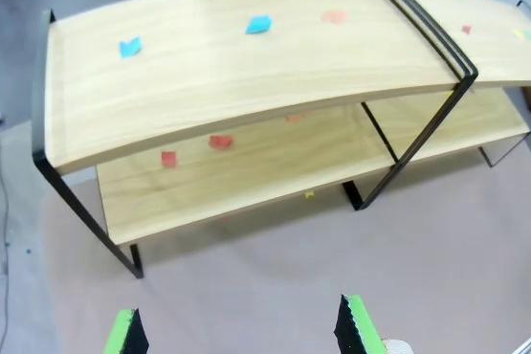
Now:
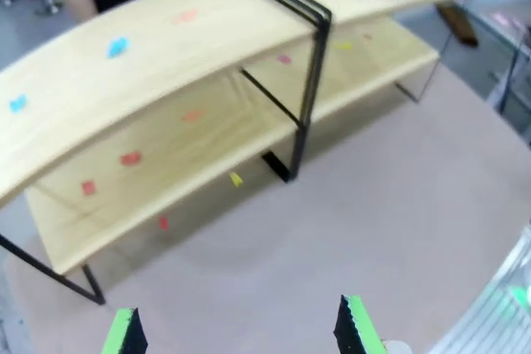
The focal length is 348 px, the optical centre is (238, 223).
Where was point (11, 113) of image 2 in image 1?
[118, 55]
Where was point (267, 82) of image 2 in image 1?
[374, 107]
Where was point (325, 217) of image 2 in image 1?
[382, 256]
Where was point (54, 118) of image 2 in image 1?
[175, 81]
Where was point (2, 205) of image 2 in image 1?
[86, 165]
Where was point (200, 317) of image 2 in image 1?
[235, 319]
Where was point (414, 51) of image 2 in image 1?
[509, 120]
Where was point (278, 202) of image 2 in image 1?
[343, 227]
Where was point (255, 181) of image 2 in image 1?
[327, 200]
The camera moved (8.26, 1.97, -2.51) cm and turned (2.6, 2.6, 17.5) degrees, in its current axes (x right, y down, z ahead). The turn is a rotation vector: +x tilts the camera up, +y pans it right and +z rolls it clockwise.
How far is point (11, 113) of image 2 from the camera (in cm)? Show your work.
Same point in image 1: (118, 55)
Lens distortion: too large to triangulate
Estimated depth ≈ 29.6 cm
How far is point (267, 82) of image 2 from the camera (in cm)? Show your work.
Same point in image 1: (374, 107)
Lens distortion: too large to triangulate
Estimated depth ≈ 54.1 cm
